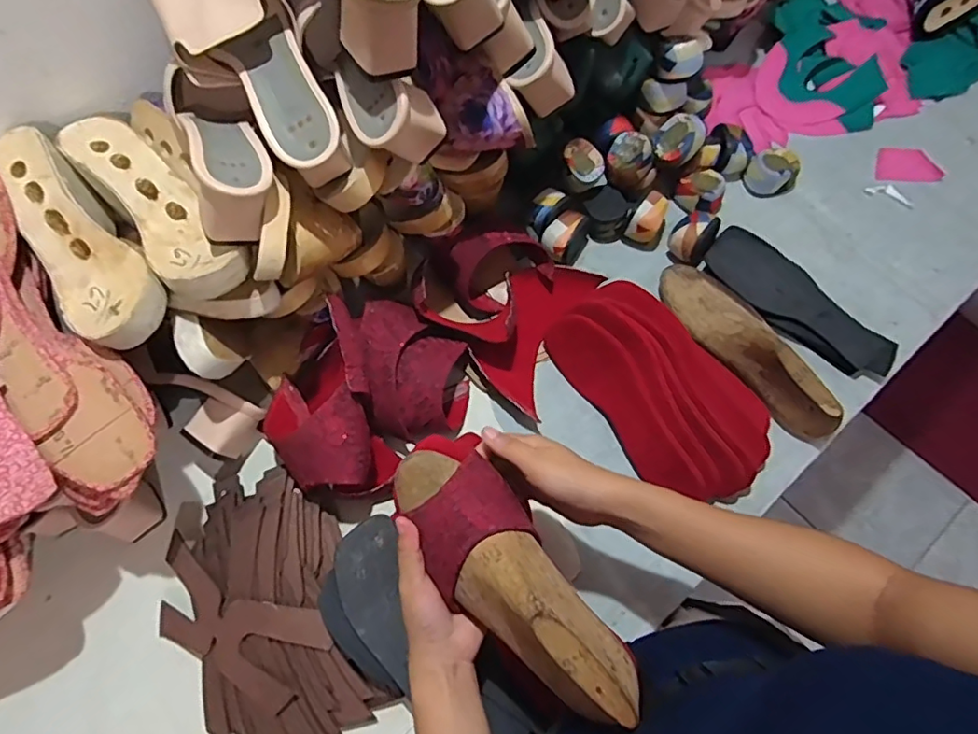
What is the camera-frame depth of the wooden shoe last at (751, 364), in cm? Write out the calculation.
Edges: (666, 267), (833, 433)
True span across the line of sight ≈ 25.1 cm
Apparent span = √((833 − 666)² + (433 − 267)²) = 235 px
Focal length ≈ 570 px
Distance from the camera = focal length × true span ÷ apparent span = 570 × 25.1 ÷ 235 = 60.9 cm
